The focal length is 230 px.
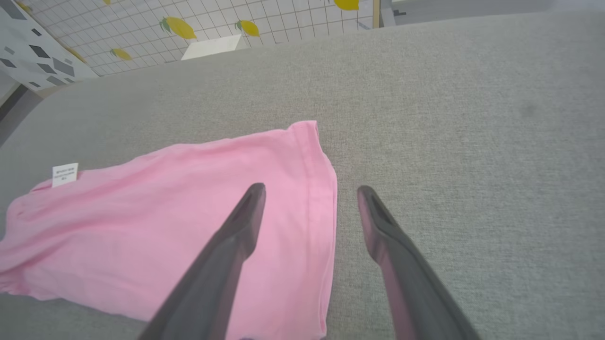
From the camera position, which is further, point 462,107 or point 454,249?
point 462,107

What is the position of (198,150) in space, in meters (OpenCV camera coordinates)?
(-0.098, -0.017, 0.221)

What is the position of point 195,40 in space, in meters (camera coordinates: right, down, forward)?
(-0.400, -0.481, 0.867)

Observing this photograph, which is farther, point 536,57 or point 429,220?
point 536,57

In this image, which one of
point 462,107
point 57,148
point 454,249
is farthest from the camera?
point 57,148

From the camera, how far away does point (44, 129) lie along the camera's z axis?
1.255 feet

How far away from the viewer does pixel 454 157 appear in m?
0.19

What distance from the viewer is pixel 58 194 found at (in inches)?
8.48

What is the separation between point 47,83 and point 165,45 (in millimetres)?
822

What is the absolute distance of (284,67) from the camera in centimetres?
30.5

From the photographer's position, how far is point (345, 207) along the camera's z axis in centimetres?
18.6

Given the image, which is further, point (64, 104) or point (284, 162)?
point (64, 104)

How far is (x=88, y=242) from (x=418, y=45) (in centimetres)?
38.7

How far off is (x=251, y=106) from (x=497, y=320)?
27.7 centimetres

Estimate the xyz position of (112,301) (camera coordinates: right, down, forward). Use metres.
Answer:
(-0.140, 0.098, 0.166)

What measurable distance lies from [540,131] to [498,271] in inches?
4.88

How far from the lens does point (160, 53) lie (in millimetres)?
931

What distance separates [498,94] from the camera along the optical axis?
0.694ft

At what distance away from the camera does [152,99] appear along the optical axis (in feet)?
1.10

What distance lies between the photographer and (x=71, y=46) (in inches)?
36.94

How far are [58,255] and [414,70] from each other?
0.38m

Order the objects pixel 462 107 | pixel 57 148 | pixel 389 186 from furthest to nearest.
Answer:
pixel 57 148 > pixel 462 107 > pixel 389 186

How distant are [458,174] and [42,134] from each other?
1.942 ft
